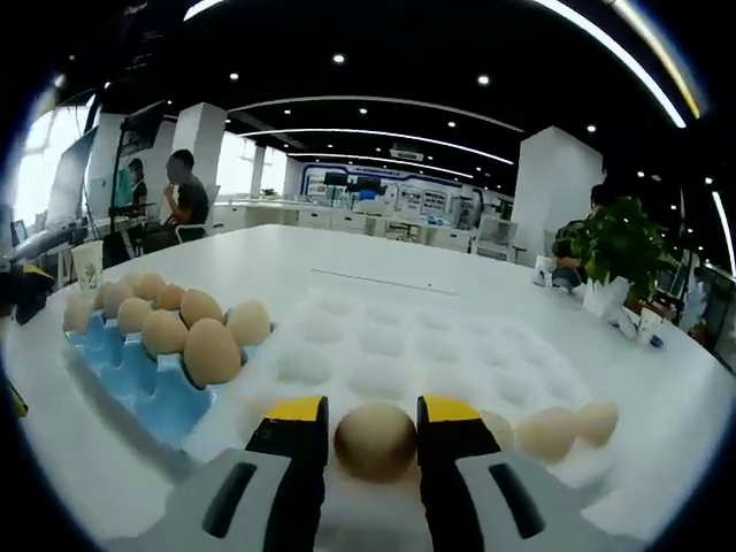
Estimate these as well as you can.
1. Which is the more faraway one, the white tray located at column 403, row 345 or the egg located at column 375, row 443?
The white tray.
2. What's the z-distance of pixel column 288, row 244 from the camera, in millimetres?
657 mm.
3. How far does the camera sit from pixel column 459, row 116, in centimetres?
336.1 cm.
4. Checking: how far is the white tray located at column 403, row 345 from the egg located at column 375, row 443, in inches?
4.7 in.
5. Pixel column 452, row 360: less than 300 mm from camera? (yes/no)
Yes.
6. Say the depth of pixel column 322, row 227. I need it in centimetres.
263.3 cm.
